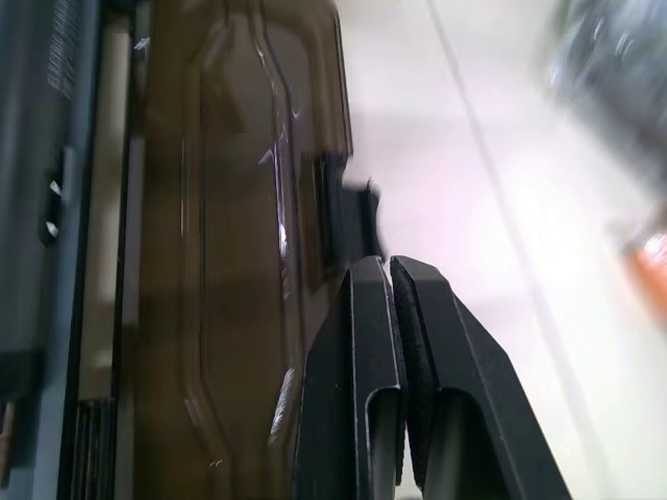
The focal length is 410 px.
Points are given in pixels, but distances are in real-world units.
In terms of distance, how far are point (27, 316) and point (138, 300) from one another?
0.03m

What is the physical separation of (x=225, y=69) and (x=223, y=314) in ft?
0.32

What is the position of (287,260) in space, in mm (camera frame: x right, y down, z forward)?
(-14, 4, 143)

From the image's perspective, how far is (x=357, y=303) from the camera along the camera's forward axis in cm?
7.4

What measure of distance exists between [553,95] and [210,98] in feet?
0.91

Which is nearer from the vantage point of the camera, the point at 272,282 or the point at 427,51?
the point at 272,282

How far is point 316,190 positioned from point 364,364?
107 millimetres

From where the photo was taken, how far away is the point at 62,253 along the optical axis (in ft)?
0.36

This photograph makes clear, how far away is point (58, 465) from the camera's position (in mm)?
98

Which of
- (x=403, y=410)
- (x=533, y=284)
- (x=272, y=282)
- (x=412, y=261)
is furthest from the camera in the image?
(x=533, y=284)

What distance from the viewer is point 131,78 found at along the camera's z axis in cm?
13.7

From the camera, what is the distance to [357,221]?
168mm

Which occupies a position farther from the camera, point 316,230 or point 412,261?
point 316,230

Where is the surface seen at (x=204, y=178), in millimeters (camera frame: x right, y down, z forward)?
(-42, -24, 140)

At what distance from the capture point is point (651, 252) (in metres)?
0.28

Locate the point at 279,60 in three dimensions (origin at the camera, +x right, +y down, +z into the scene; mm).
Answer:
(-21, -82, 178)

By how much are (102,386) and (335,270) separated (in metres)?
0.08

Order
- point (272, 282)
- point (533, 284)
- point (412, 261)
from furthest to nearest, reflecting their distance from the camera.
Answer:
point (533, 284) > point (272, 282) > point (412, 261)

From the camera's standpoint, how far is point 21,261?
101mm

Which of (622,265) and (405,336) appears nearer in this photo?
(405,336)

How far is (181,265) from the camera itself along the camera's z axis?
0.13 m

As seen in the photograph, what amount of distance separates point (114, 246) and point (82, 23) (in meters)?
0.07

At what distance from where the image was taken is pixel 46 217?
110 mm
